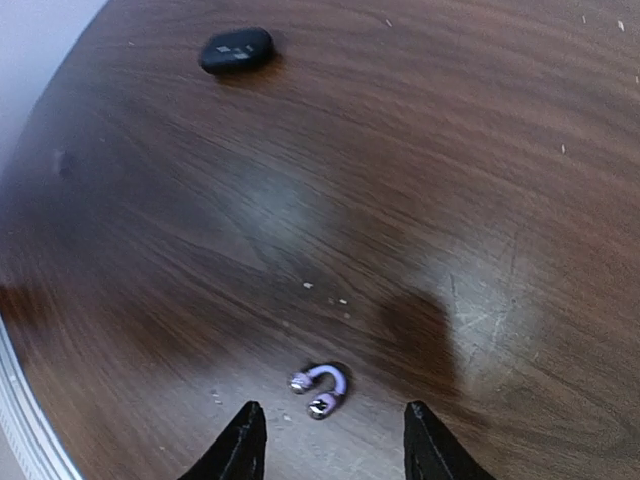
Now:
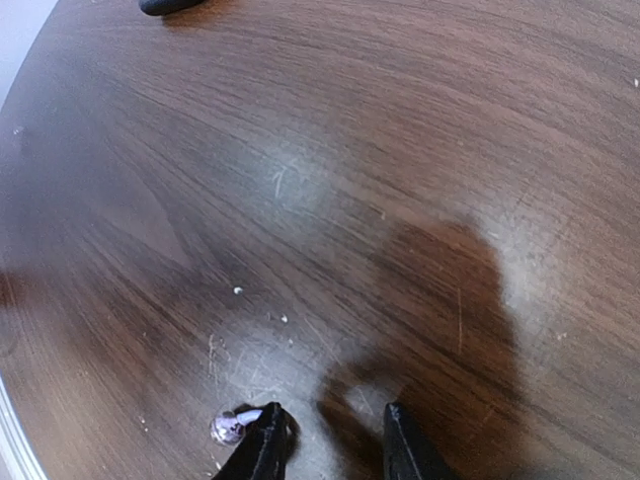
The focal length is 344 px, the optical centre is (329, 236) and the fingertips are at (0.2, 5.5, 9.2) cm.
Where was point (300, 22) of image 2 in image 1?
[343, 102]
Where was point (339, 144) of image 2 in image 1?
[377, 191]
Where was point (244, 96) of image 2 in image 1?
[306, 153]
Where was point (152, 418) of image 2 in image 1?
[225, 391]
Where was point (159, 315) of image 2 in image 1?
[237, 307]
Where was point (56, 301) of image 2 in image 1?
[117, 306]
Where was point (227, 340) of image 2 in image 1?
[299, 320]
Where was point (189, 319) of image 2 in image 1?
[266, 308]
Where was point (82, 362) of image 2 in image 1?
[148, 355]
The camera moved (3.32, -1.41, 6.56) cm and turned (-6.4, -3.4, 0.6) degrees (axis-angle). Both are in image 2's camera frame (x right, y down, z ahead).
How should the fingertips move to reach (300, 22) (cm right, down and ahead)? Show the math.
In image 1: (343, 102)
Lens distortion: too large to triangulate
Depth by eye ≈ 13.2 cm
Right of the camera ≈ -1.3 cm
Down from the camera ≈ -9.5 cm
From the fingertips = (right, down, depth) - fingertips = (-1.3, -9.5, 13.2) - (0.2, 5.5, 9.2) = (-1.5, -15.0, 4.0) cm
If I closed now, would that point be between the fingertips? no
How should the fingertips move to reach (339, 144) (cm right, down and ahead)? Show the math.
In image 1: (377, 191)
Lens distortion: small
With the camera's turn undone = (377, 191) rotated by (6.4, 3.4, -0.6) degrees = (399, 150)
Parallax in x = 399 - 339 = 60 px
Pixels from centre = 399 - 329 = 70 px
Depth = (focal length × move right - pixels from centre × move ahead) / parallax = (344 × 3.32 - 70 × 6.56) / 60 = (1142.08 - 459.2) / 60 = 682.88 / 60 = 11.4 cm
Right of the camera = (x - centre x) × depth / focal length = (339 - 329) × 11.4 / 344 = 0.3 cm
Down from the camera = (y - centre y) × depth / focal length = (144 - 236) × 11.4 / 344 = -3.0 cm
From the fingertips = (right, down, depth) - fingertips = (0.3, -3.0, 11.4) - (0.2, 5.5, 9.2) = (0.1, -8.5, 2.2) cm
If I closed now, would that point be between the fingertips? no
